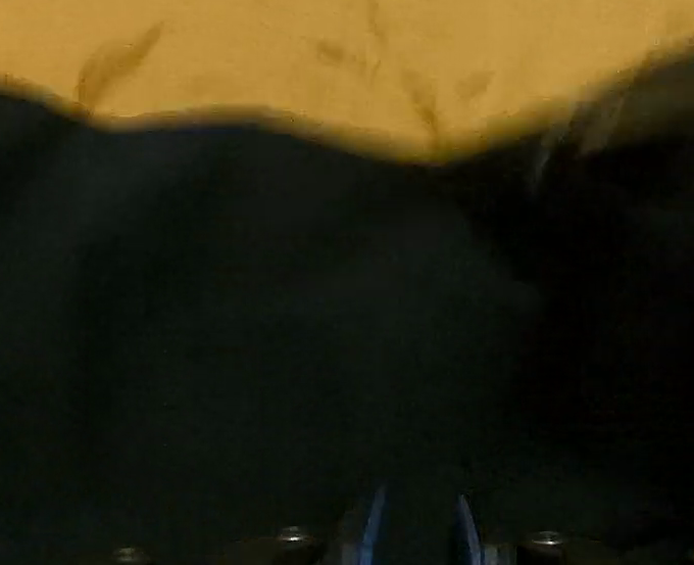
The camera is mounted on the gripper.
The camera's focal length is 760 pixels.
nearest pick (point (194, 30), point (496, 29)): Point (194, 30)
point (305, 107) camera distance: 247 mm
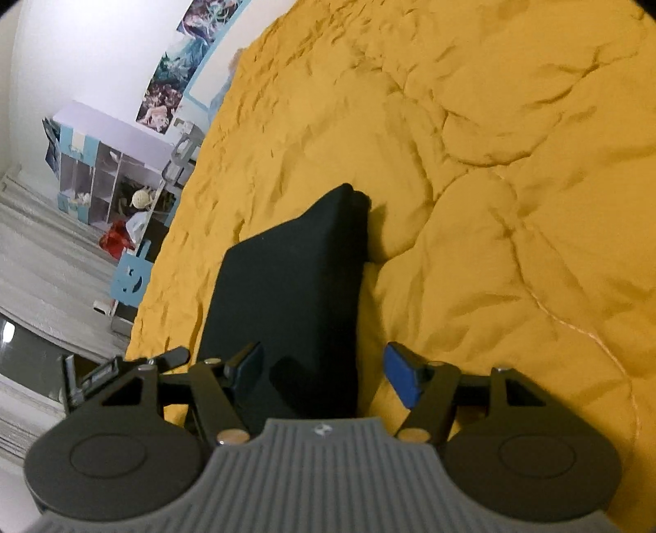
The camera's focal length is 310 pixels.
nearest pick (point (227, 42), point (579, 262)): Point (579, 262)
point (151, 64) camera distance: 1449 mm
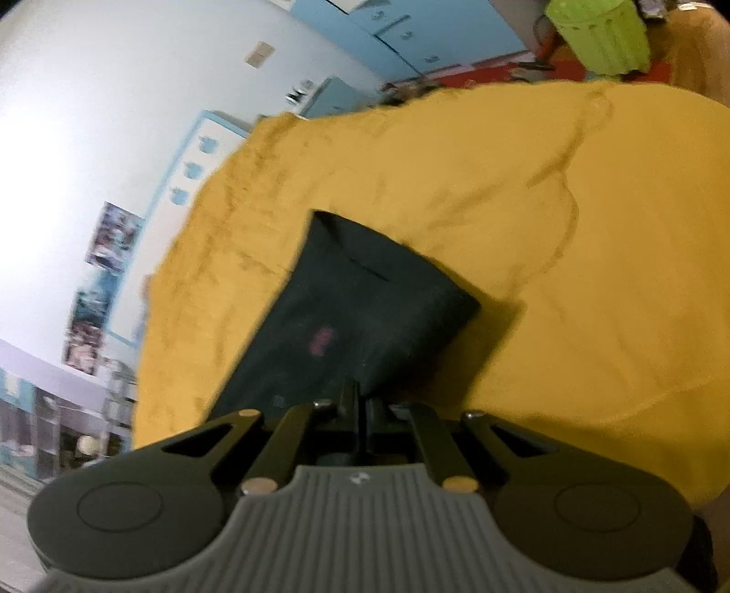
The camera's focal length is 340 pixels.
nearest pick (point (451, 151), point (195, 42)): Point (451, 151)
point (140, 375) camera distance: 1380 mm
